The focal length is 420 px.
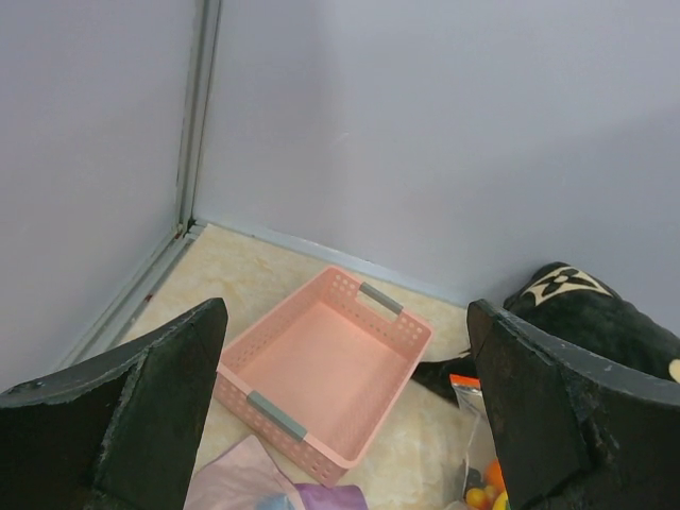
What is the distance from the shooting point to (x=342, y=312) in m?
0.738

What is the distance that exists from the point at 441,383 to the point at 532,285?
0.274 metres

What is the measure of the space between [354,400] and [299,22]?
585 millimetres

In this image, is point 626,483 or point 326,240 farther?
point 326,240

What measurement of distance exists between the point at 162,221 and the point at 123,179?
0.202 m

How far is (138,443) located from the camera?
3.49 inches

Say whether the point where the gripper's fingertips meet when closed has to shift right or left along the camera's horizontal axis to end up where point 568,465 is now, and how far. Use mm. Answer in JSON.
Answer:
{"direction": "right", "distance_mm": 44}

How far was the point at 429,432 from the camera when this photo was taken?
613 mm

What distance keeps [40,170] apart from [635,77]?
0.810 m

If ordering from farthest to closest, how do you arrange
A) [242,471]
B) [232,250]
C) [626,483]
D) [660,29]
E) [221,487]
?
[232,250], [660,29], [242,471], [221,487], [626,483]

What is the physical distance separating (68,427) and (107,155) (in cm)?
53.9

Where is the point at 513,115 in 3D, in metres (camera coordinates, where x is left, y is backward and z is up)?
(-0.281, -0.688, 0.234)

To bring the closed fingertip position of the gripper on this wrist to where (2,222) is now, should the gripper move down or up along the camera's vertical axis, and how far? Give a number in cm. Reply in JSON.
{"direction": "up", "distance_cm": 5.0}

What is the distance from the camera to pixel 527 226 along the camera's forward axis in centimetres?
80.2

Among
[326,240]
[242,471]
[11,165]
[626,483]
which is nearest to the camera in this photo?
[626,483]

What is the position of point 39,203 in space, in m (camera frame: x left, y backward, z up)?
(0.314, -0.422, 0.054)

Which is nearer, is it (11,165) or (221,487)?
(11,165)

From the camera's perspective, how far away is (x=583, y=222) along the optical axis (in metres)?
0.786

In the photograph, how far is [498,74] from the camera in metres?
0.654

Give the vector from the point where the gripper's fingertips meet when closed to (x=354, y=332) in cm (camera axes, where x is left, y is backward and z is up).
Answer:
(-1.4, -57.1, -11.3)

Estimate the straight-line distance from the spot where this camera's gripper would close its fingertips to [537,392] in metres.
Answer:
0.070

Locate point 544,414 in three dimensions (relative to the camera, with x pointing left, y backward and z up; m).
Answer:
(-0.044, -0.092, -0.036)

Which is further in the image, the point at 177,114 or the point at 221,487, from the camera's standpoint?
the point at 177,114

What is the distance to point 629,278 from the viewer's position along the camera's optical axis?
2.776 ft

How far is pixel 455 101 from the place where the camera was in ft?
2.248

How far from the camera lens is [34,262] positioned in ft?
1.458

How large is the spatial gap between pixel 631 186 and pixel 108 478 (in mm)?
878
